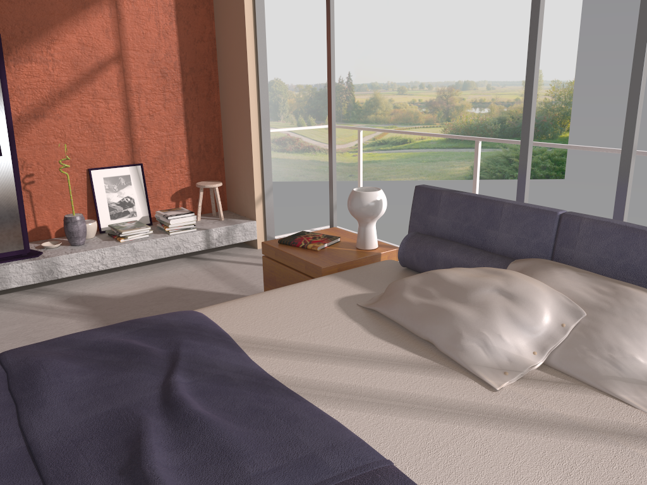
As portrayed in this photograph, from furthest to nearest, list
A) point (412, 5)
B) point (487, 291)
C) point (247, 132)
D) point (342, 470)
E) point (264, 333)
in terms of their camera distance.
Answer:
point (412, 5), point (247, 132), point (264, 333), point (487, 291), point (342, 470)

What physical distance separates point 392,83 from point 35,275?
18526mm

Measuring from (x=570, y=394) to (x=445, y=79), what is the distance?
2051 cm

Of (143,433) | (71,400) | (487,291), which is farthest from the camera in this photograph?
(487,291)

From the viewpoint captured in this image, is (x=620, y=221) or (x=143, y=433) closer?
(x=143, y=433)

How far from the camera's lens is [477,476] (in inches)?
53.5

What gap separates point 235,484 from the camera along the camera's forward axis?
1.30 m

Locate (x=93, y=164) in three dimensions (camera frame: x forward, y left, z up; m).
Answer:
(4.76, 1.95, 0.66)

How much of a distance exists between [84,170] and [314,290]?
303 cm

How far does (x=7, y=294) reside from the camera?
4203mm

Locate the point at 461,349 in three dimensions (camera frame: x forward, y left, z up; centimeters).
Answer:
(189, -47, -36)

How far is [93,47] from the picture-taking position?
4.56 m

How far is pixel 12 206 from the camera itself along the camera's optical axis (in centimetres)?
405

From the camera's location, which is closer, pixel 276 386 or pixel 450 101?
pixel 276 386

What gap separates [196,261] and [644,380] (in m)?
3.83

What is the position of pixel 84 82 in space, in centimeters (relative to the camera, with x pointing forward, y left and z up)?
(458, 195, 131)

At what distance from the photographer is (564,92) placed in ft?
67.7

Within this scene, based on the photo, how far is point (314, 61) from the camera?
2089 centimetres

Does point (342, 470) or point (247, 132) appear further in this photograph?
point (247, 132)

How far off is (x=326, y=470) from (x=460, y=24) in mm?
21236

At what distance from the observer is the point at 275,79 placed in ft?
69.4

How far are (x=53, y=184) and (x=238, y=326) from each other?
10.3 ft

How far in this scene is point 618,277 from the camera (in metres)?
2.12
